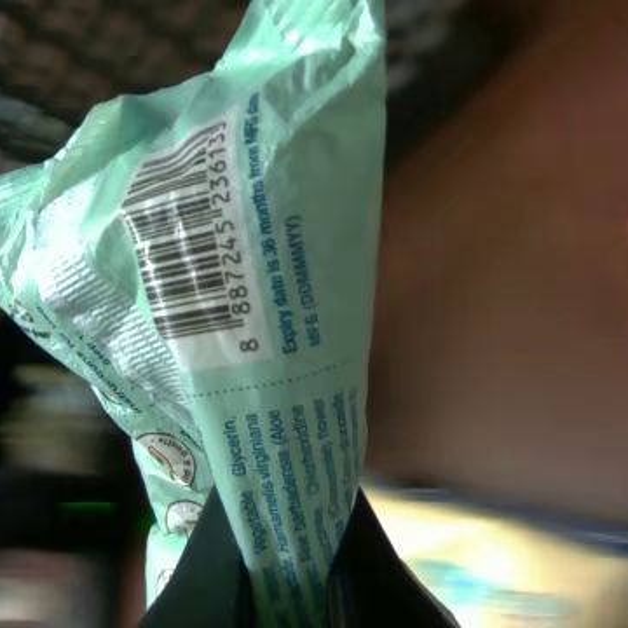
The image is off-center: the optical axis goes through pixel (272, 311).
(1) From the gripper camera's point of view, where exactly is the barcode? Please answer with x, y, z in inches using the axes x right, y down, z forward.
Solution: [-0.4, -0.5, 2.7]
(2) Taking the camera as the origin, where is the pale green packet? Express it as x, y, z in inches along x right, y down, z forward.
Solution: [-0.5, -0.3, 2.7]
